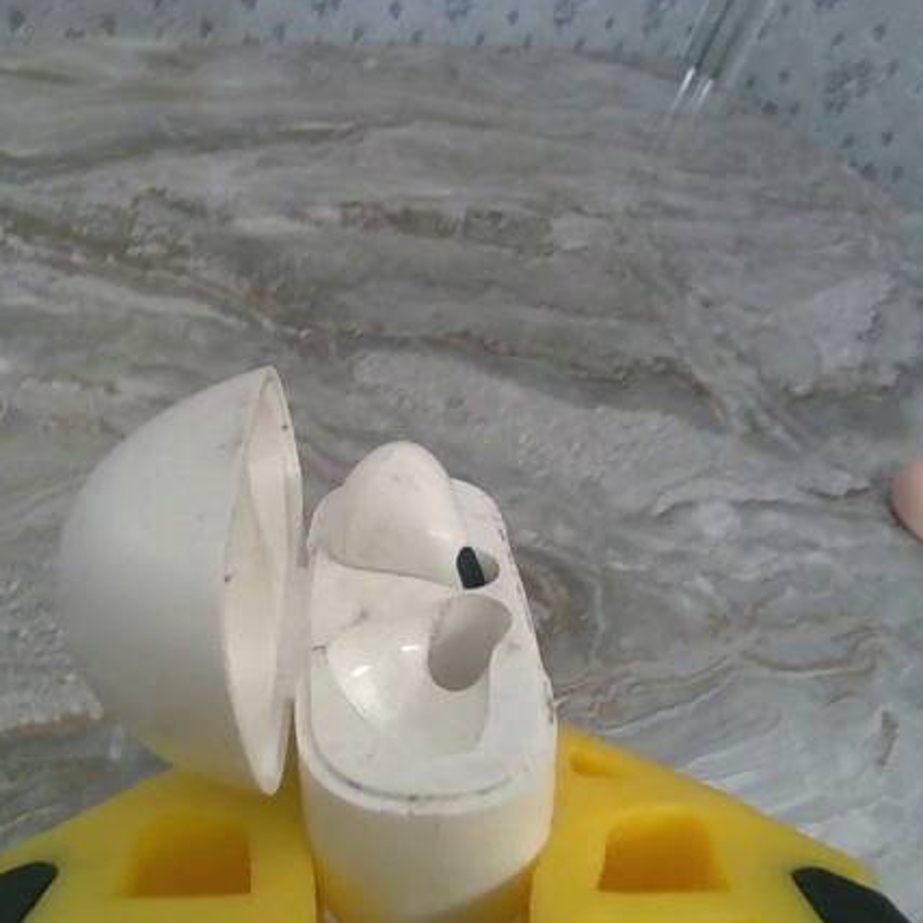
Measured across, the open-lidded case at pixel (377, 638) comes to 0.05 m.
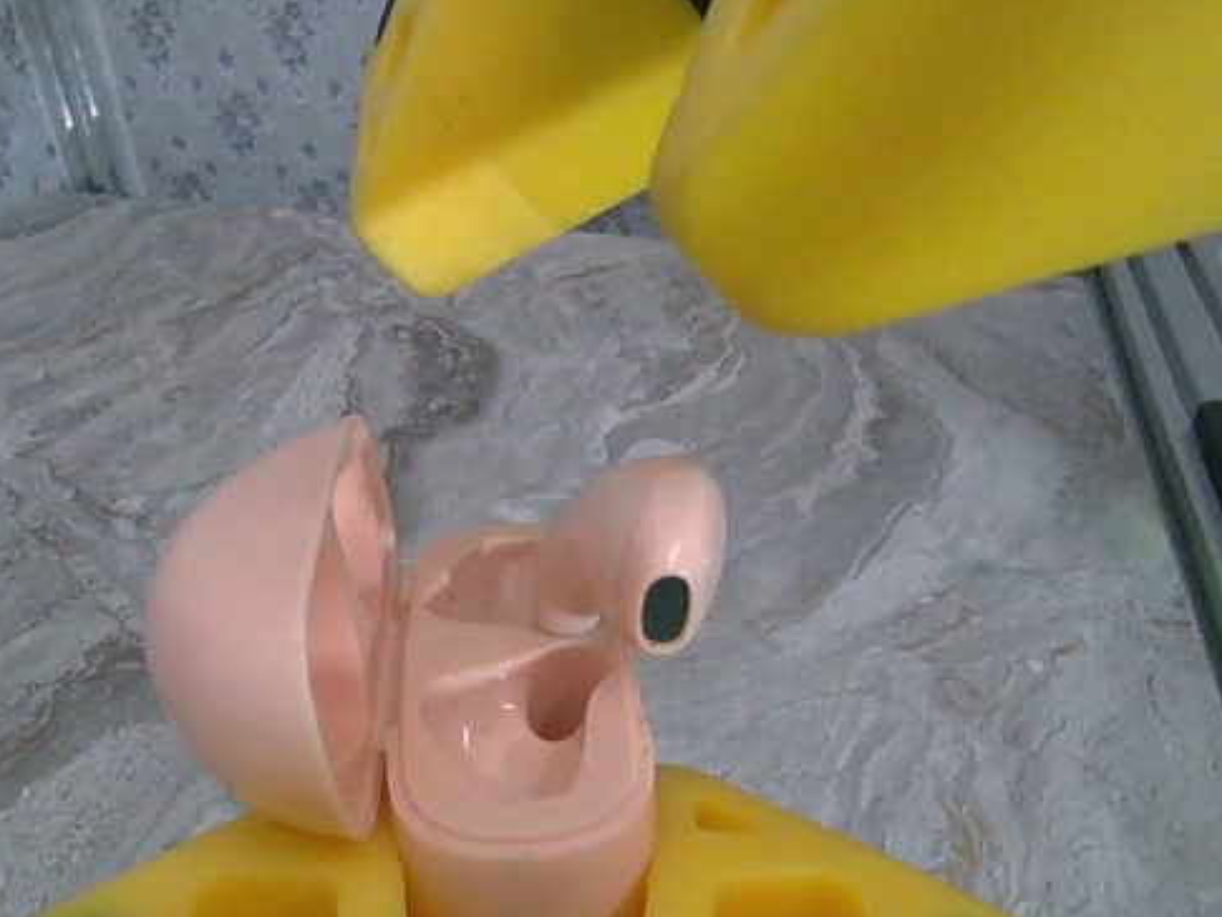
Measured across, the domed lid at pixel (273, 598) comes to 0.02 m.
